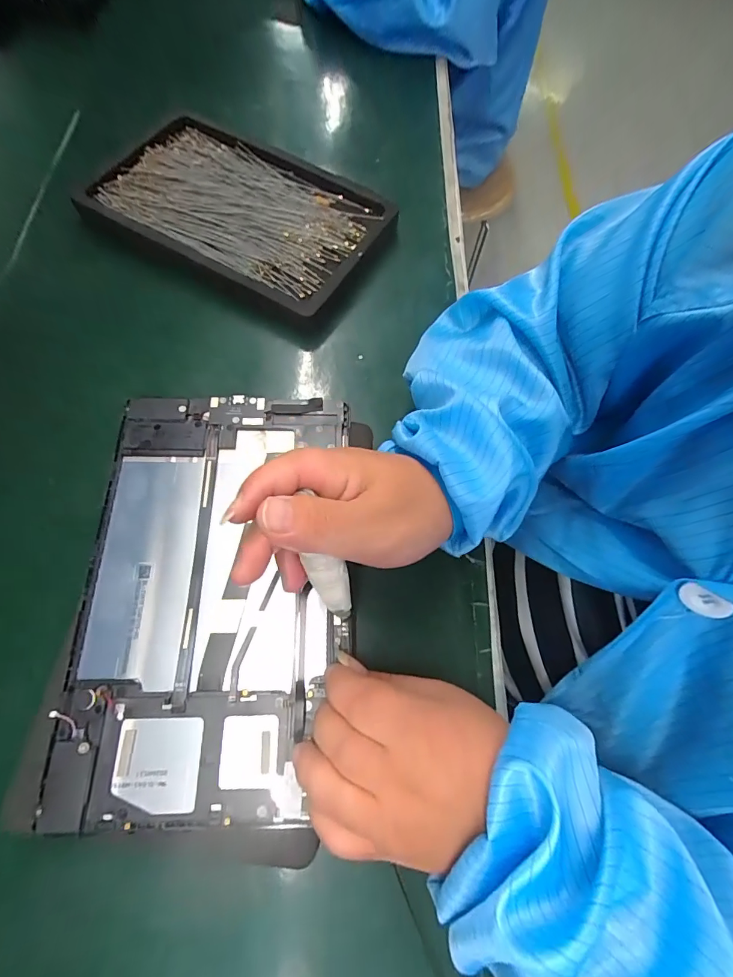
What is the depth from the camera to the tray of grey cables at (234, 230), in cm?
37.8
